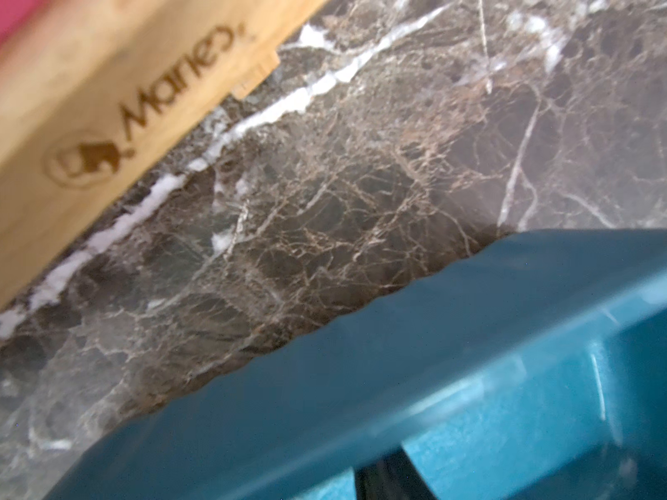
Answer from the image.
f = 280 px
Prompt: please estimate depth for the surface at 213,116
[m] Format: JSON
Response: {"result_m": 0.090}

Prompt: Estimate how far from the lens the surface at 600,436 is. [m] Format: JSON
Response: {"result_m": 0.141}

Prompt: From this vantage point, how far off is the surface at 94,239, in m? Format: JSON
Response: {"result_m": 0.087}

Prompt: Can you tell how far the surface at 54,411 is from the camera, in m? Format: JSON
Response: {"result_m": 0.092}

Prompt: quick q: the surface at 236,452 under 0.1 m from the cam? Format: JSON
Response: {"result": true}

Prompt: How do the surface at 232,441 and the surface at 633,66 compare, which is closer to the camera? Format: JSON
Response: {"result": "surface at 232,441"}

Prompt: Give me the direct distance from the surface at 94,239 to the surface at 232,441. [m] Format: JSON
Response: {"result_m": 0.076}

